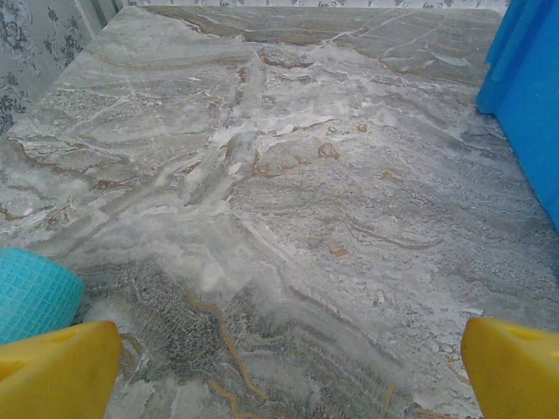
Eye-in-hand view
[request] Quick one: depth of the surface at [403, 335] (centimeters)? Answer in JSON.
[reply] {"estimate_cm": 15.0}
[request] Quick one: depth of the surface at [403, 264] (centimeters)? Answer in JSON.
[reply] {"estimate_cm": 17.2}
[request] Quick one: depth of the surface at [134, 279] (centimeters)? Answer in JSON.
[reply] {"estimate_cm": 17.2}
[request] Quick one: depth of the surface at [334, 378] (centimeters)? Answer in JSON.
[reply] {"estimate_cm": 14.1}
